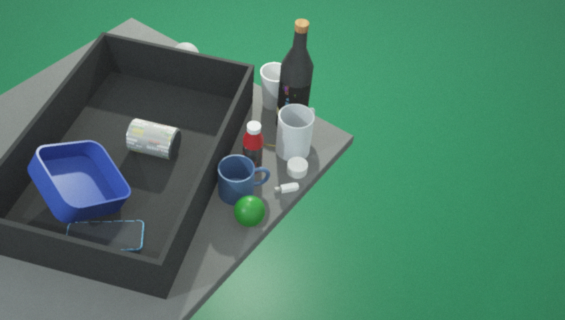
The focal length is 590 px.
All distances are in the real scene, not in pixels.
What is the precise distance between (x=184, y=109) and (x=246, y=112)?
6.25 inches

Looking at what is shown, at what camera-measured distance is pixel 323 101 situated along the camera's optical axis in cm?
289.0

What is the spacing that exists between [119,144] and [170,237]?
39.9 cm

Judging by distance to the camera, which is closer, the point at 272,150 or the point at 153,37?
the point at 272,150

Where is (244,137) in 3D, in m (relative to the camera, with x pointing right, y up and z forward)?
(-0.083, 0.049, 1.312)

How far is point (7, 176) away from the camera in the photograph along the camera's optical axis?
1215 mm

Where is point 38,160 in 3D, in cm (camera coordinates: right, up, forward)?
(-48.1, -0.1, 116.9)

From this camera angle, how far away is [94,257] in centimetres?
109.3

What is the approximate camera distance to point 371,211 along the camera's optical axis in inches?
96.53

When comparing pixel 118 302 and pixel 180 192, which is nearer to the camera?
pixel 118 302

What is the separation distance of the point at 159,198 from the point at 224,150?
0.181 m

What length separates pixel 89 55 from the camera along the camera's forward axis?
1442 mm

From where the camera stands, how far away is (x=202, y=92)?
61.02 inches

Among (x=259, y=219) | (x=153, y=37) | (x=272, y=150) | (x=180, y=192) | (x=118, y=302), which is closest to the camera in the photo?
(x=118, y=302)

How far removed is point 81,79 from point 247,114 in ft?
1.345

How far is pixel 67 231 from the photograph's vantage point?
1219 mm

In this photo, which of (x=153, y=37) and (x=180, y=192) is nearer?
(x=180, y=192)

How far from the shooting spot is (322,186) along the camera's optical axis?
8.279 feet

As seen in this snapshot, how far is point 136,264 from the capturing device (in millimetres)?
1073

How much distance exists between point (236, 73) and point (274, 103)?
12.3 cm

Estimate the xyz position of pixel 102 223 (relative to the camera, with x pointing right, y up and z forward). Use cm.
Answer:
(-37.4, -13.3, 123.8)

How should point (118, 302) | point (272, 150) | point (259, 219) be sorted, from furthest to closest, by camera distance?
1. point (272, 150)
2. point (259, 219)
3. point (118, 302)

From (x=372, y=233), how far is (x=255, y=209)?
1233 millimetres
